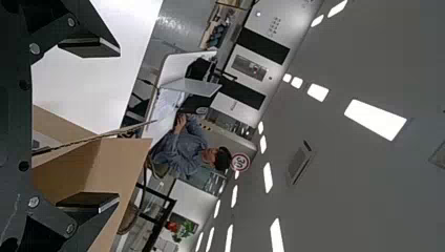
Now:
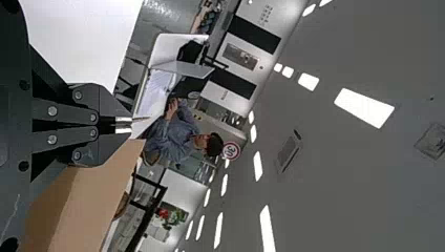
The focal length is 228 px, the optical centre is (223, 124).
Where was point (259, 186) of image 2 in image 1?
[270, 197]
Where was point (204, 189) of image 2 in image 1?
[214, 200]
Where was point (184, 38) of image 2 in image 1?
[192, 56]
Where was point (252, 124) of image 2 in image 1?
[262, 134]
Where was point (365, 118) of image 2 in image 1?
[377, 130]
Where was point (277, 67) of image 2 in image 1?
[286, 78]
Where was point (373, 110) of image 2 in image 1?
[384, 122]
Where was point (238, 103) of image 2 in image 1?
[248, 113]
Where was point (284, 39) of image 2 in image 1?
[293, 49]
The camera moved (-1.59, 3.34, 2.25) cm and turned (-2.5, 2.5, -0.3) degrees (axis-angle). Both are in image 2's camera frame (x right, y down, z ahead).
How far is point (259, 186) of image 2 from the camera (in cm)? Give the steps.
Match in image 1: (270, 197)
Lens distortion: small
With the camera's turn undone = (270, 197) rotated by (2.5, -2.5, 0.3) degrees = (259, 186)
Parallax in x = 259 − 259 = 0 px, too small to triangulate
Depth ≈ 506.3 cm
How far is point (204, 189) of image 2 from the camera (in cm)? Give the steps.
Match in image 1: (214, 200)
Lens distortion: small
With the camera's turn undone = (214, 200) rotated by (2.5, -2.5, 0.3) degrees = (204, 189)
Parallax in x = 204 − 204 = 0 px, too small to triangulate
Depth ≈ 1075.7 cm
